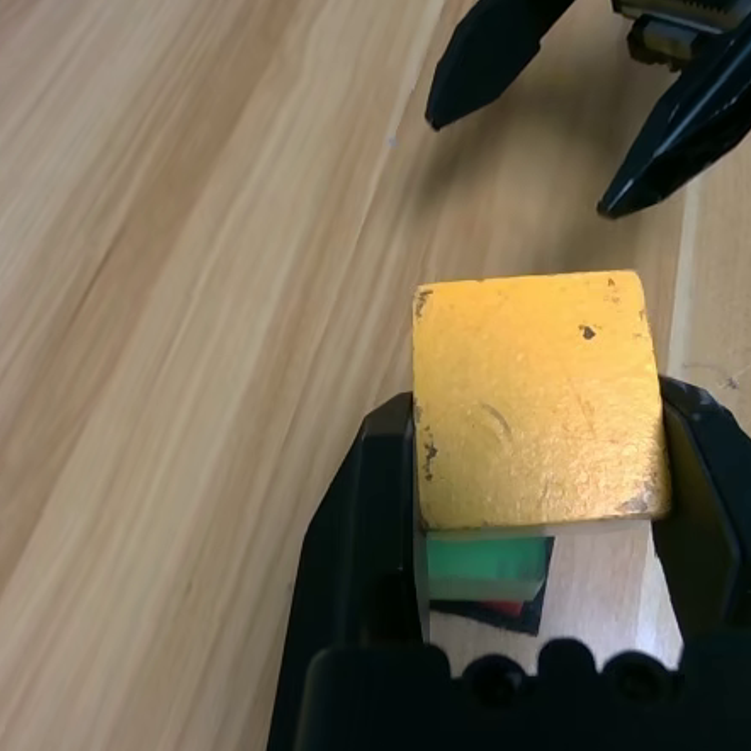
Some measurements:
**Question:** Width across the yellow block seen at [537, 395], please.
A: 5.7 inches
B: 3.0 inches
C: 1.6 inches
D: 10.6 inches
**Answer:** C

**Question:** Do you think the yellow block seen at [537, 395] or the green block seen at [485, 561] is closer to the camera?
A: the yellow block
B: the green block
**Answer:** A

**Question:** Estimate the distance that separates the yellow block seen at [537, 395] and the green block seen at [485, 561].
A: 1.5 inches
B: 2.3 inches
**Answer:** B

